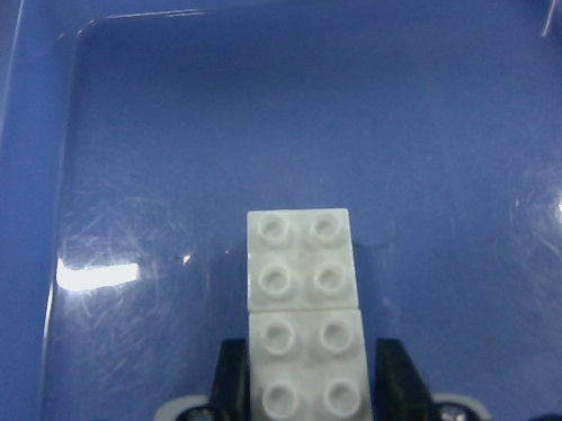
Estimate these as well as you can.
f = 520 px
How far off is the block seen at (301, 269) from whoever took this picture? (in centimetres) I'd estimate 15.6cm.
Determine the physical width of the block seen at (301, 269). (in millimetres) 31mm
